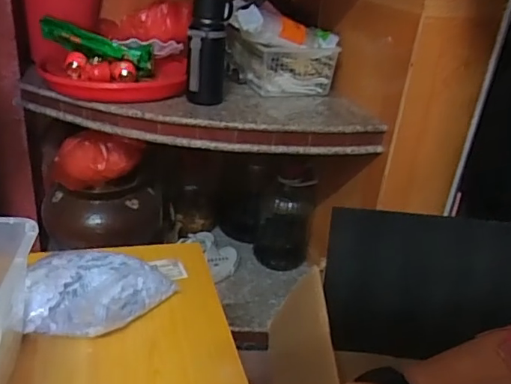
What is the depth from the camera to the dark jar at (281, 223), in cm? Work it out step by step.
Edge pixels: (292, 180), (277, 271)
Real size across the line of sight ≈ 27.3 cm
Apparent size = √((292 - 277)² + (271 - 180)²) = 92 px
Focal length ≈ 500 px
Depth = focal length · real size / apparent size = 500 · 27.3 / 92 = 148.4 cm
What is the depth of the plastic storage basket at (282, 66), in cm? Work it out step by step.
Edge pixels: (225, 56), (333, 76)
Real size across the line of sight ≈ 27.8 cm
Apparent size = √((333 - 225)² + (76 - 56)²) = 110 px
Depth = focal length · real size / apparent size = 500 · 27.8 / 110 = 126.4 cm
